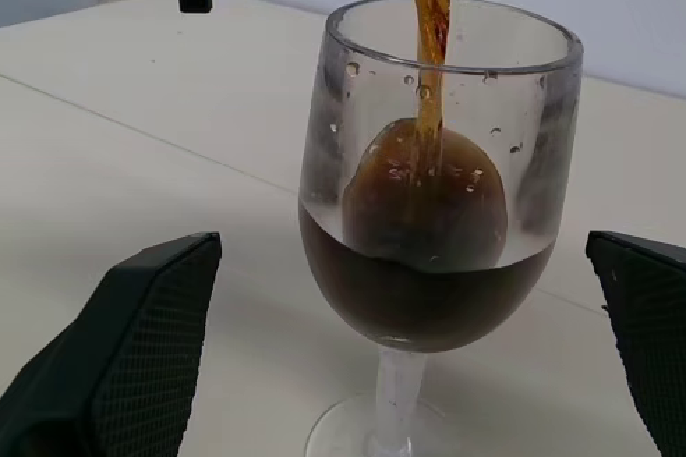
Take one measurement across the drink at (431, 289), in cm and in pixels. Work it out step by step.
Actual size ≈ 5.9 cm
Edge pixels: (312, 273), (521, 302)
Apparent size = √((521 - 312)² + (302 - 273)²) = 211 px
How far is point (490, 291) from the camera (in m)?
0.139
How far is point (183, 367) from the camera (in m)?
0.081
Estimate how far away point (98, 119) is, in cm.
47.8
